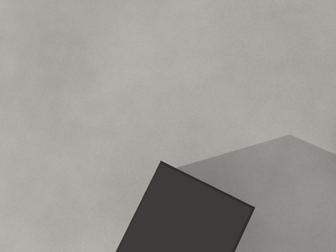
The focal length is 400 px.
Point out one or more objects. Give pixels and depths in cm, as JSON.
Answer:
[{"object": "block", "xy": [185, 216], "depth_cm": 14.9}]

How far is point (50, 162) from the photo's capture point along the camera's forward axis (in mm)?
202

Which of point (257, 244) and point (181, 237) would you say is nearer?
point (181, 237)

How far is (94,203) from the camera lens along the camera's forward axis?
195 millimetres

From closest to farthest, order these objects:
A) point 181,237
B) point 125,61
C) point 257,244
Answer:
point 181,237
point 257,244
point 125,61

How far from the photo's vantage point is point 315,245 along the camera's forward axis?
178 millimetres

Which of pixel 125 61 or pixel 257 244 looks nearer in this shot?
pixel 257 244

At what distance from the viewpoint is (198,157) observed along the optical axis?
19.2cm

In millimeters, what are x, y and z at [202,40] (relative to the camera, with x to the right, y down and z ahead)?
(17, -43, 203)

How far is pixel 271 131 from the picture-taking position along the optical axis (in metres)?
0.190

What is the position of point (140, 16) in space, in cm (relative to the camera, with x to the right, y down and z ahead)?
(-1.5, -5.8, 21.0)

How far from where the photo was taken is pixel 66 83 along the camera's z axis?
8.23 inches

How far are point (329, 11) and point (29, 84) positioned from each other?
0.157 metres

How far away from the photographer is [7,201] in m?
0.201

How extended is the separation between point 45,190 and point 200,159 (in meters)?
0.080

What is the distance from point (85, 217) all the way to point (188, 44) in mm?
101

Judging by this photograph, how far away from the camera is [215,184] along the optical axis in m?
0.189

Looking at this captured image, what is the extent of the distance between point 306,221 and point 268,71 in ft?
0.236
